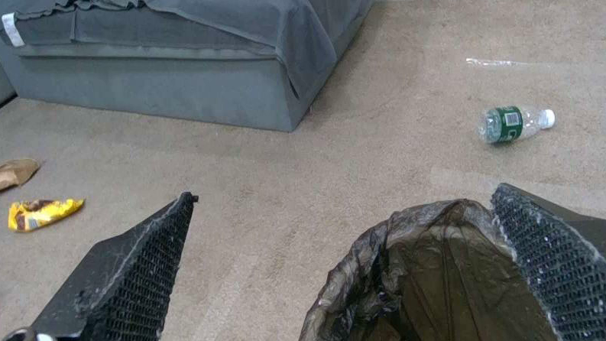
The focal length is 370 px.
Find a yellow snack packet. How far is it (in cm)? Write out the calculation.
Position in the image: (27, 215)
Edge pixels: (8, 218), (76, 211)
Size in the image = sqrt((76 - 8)**2 + (218 - 211)**2) = 68 px
Actual size ~ 16.2 cm
Distance from the camera = focal length * actual size / size in the image = 370 * 16.2 / 68 = 88.1 cm
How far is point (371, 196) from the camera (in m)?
0.73
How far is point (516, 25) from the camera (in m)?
1.08
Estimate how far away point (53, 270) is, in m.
0.80
